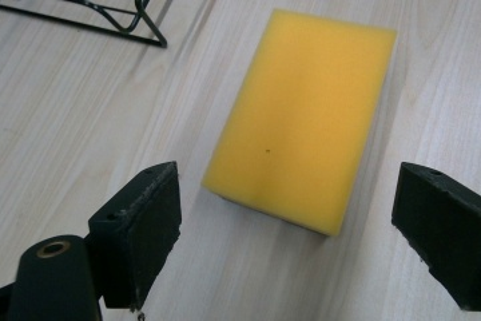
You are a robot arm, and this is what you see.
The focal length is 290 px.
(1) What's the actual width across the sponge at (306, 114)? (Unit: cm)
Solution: 6.7 centimeters
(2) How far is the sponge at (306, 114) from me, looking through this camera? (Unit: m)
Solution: 0.145 meters
